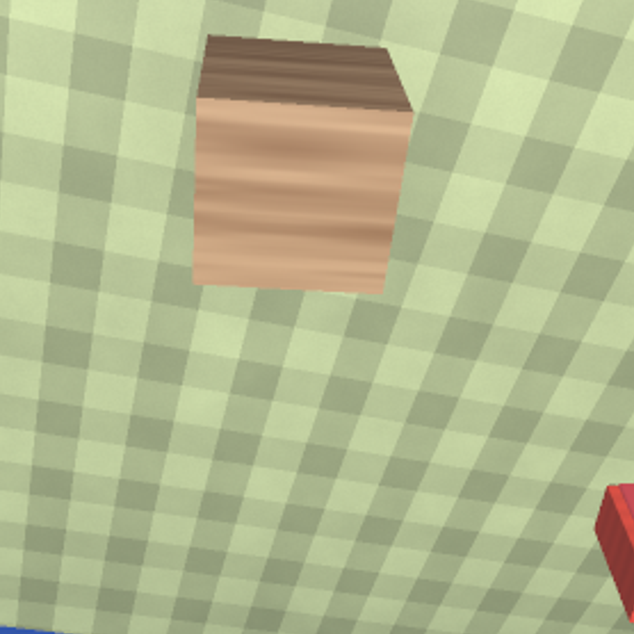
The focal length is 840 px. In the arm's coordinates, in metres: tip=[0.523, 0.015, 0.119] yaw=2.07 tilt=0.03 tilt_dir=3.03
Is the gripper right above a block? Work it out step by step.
Block: pixel (297, 165)
Spot straight below the gripper: (277, 219)
Error right in the image ≈ 0.005 m
Error up in the image ≈ 0.015 m
Image right, in the arm's axes = (cos(yaw), sin(yaw)) = (cos(2.07), sin(2.07)) = (-0.479, 0.878)
Image up, in the arm's axes = (-sin(yaw), cos(yaw)) = (-0.878, -0.479)
Move = error right × image right + error up × image up = 0.005 × (-0.479, 0.878) + 0.015 × (-0.878, -0.479) = (-0.016, -0.003) m
Goal = tip + move = (0.523, 0.015) + (-0.016, -0.003) = (0.507, 0.012) m
Distance to move = √((-0.016)² + (-0.003)²) = 0.016 m
Lined up (within 0.02 m)? 0.016 < 0.02, so yes
